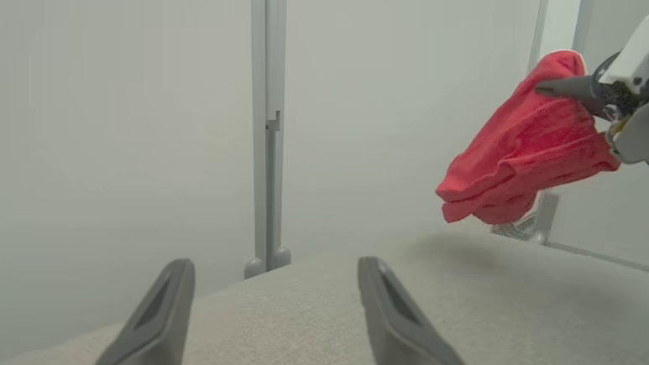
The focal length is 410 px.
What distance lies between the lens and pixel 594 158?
39.4 cm

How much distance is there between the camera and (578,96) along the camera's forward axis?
1.250ft

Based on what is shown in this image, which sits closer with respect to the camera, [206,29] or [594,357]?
[594,357]

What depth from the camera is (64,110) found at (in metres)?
0.48

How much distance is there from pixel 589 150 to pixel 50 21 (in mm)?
566

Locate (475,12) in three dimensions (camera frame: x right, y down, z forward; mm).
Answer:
(348, -393, 1055)

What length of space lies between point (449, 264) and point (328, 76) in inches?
18.09

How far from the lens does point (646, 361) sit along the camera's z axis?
28.5cm

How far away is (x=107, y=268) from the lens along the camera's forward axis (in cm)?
54.2

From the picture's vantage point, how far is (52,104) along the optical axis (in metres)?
0.47

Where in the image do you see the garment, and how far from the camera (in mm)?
(521, 151), 422 mm

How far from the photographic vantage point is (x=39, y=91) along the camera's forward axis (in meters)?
0.46

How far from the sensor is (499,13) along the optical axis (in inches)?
44.48

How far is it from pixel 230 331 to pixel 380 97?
68.9 centimetres

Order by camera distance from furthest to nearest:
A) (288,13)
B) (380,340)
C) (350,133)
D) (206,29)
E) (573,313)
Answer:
(350,133)
(288,13)
(206,29)
(573,313)
(380,340)

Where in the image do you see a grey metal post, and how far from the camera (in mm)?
[269,97], 704 mm

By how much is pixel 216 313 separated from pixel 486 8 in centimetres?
103.9

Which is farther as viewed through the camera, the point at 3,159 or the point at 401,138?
the point at 401,138

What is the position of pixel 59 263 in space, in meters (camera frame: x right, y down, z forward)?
(-0.346, 0.103, 0.494)
